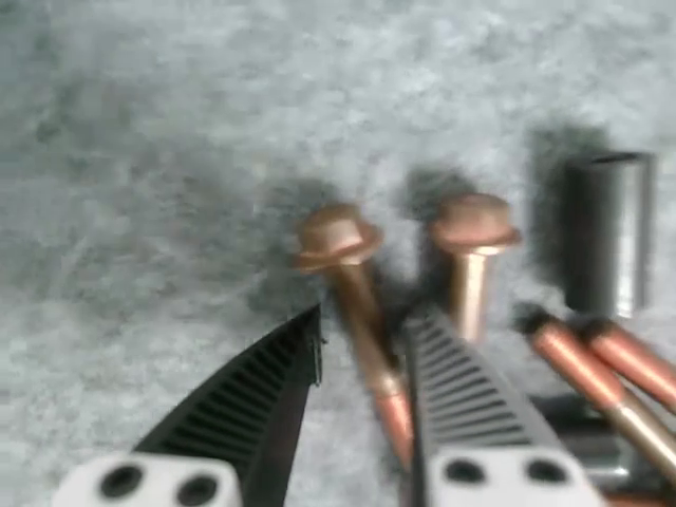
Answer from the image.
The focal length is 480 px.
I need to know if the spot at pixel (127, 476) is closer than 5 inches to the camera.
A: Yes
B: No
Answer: A: Yes
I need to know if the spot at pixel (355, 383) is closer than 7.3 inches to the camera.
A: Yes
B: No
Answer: A: Yes
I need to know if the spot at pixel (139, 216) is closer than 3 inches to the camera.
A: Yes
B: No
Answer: B: No
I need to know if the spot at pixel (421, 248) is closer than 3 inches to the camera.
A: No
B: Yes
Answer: A: No
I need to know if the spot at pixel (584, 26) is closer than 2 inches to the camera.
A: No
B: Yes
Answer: A: No
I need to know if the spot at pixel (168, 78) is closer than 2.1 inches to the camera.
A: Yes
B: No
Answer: B: No
